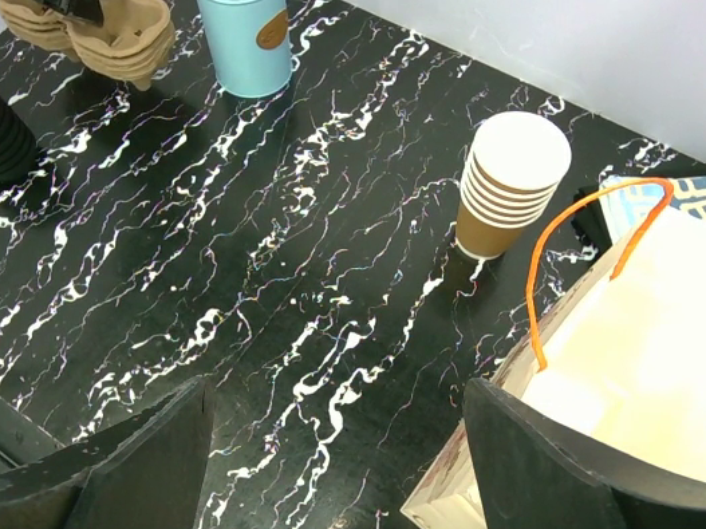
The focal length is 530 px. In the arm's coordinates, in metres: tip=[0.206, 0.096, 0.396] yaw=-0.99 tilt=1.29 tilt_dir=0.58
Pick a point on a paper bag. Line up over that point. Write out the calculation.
Paper bag: pixel (655, 350)
Where the gripper would land: (340, 504)
Gap right in the image ≈ 0.174 m
Gap up in the image ≈ 0.058 m
Image right, in the arm's axes = (cos(yaw), sin(yaw)) = (cos(-0.99), sin(-0.99)) = (0.549, -0.836)
Image up, in the arm's axes = (-sin(yaw), cos(yaw)) = (0.836, 0.549)
Move = gap right × image right + gap up × image up = 0.174 × (0.549, -0.836) + 0.058 × (0.836, 0.549) = (0.144, -0.114) m
New position = tip + move = (0.206, 0.096) + (0.144, -0.114) = (0.350, -0.018) m
Distance to move = √(0.144² + (-0.114)²) = 0.184 m
Already lined up (within 0.02 m)? 0.184 ≥ 0.02, so no
